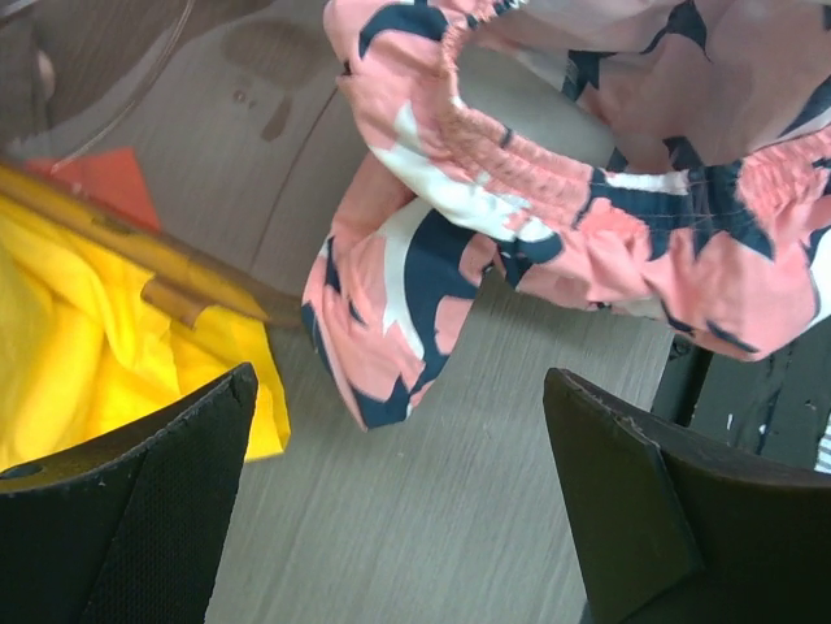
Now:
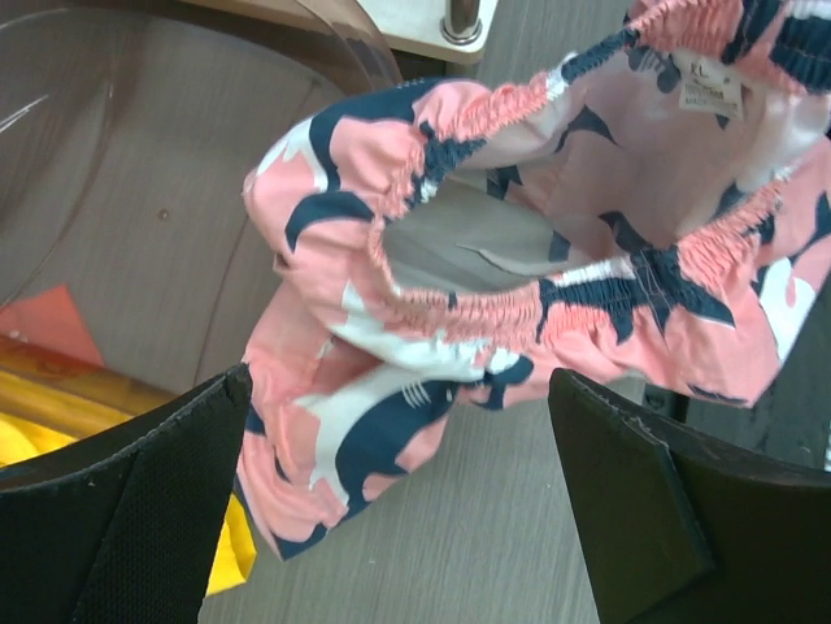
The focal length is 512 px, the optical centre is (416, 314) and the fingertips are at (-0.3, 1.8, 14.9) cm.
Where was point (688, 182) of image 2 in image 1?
[771, 94]
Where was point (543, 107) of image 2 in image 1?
out of view
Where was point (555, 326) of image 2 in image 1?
[594, 222]
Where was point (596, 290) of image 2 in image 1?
[643, 201]
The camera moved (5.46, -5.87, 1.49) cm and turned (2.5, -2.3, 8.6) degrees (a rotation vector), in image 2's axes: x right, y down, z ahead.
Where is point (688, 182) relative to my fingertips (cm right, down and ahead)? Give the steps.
Match in image 1: (771, 94)
Lens distortion: small
Corrected for the turn = (771, 94) rotated by (-2.5, 2.3, -8.6) degrees = (759, 62)
Shift in y = 62 − 182 = -120 px
Pixels from centre = 62 − 314 = -252 px
Depth = (focal length × move down − pixels from centre × move ahead) ÷ shift = (512 × (-5.87) − (-252) × 1.49) ÷ (-120) = (-3005.44 − (-375.48)) ÷ (-120) = -2629.96 ÷ (-120) = 21.9 cm
Right of the camera = (x − centre x) × depth ÷ focal length = (688 − 416) × 21.9 ÷ 512 = 11.6 cm
Down from the camera = (y − centre y) × depth ÷ focal length = (182 − 314) × 21.9 ÷ 512 = -5.6 cm
Offset = (right, down, depth) − fingertips = (11.6, -5.6, 21.9) − (-0.3, 1.8, 14.9) = (11.9, -7.4, 7.0) cm
Is that point where the fingertips would close? no
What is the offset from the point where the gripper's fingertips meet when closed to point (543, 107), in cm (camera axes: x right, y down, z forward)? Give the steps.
Match in image 1: out of view, so can't triangulate
Depth by eye ≈ 15.4 cm
Right of the camera = (x − centre x) × depth ÷ focal length = (543 − 416) × 15.4 ÷ 512 = 3.8 cm
Down from the camera = (y − centre y) × depth ÷ focal length = (107 − 314) × 15.4 ÷ 512 = -6.2 cm
Offset = (right, down, depth) − fingertips = (3.8, -6.2, 15.4) − (-0.3, 1.8, 14.9) = (4.1, -8.0, 0.5) cm
Is that point where the fingertips would close? no
